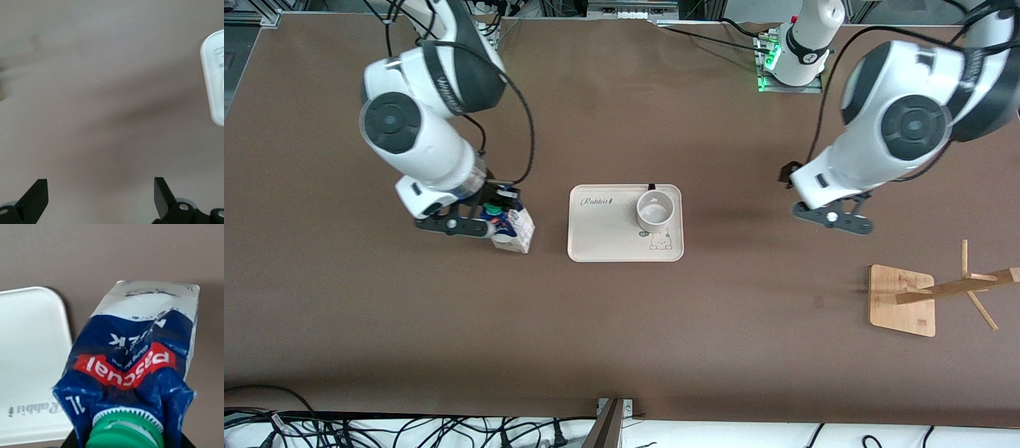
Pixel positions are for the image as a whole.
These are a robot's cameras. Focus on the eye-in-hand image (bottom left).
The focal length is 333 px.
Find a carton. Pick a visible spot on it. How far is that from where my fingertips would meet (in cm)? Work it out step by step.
Where the fingertips would meet: at (131, 435), depth ≈ 16.4 cm
Carton: at (135, 357), depth ≈ 14.8 cm
Forward = object depth - fingertip depth = 14.8 - 16.4 = -1.6 cm
Right of the fingertips ≈ 0.3 cm
Down from the fingertips ≈ -4.1 cm
Total distance = sqrt(forward^2 + right^2 + down^2) = sqrt((-1.6)^2 + 0.3^2 + (-4.1)^2) = 4.4 cm
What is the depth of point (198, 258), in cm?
42.2
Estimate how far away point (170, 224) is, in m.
0.414
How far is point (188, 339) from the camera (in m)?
0.155
